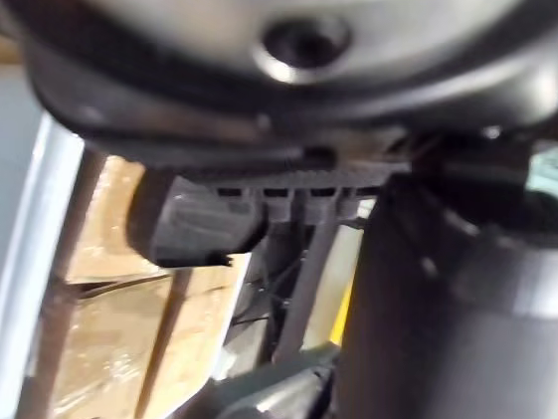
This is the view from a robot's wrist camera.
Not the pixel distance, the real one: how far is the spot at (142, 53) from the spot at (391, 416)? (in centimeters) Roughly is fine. They're about 8 cm apart.
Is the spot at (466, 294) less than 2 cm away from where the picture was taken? no
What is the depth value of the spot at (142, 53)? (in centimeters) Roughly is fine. Roughly 5 cm.
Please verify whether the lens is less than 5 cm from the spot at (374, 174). no
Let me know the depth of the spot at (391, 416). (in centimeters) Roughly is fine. Its depth is about 6 cm.
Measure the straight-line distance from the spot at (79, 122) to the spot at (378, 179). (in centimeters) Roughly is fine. approx 6 cm
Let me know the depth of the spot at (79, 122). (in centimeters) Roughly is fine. I'd say 6 cm.
